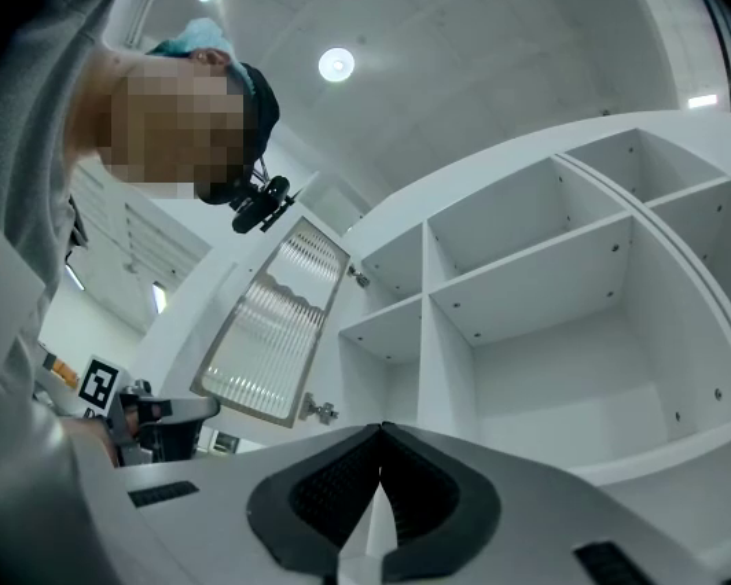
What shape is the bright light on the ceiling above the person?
Round
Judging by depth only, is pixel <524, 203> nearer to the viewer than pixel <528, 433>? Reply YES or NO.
NO
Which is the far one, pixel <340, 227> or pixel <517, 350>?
Pixel <340, 227>
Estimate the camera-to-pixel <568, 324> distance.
Approximately 341 mm
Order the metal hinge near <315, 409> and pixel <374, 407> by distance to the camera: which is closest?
The metal hinge near <315, 409>
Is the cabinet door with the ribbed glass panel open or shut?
The ribbed glass door is open.
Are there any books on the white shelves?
No
